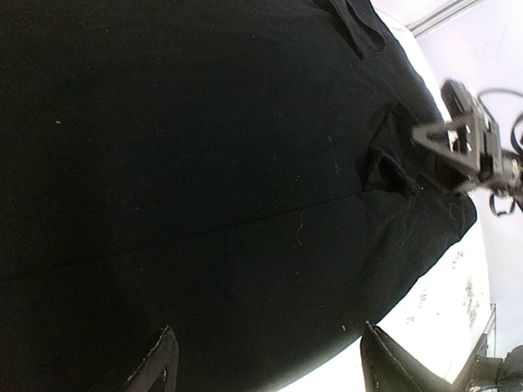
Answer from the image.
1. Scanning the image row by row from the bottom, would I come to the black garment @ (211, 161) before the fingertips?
No
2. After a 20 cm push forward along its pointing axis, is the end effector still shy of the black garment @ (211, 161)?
No
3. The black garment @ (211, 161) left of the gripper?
Yes
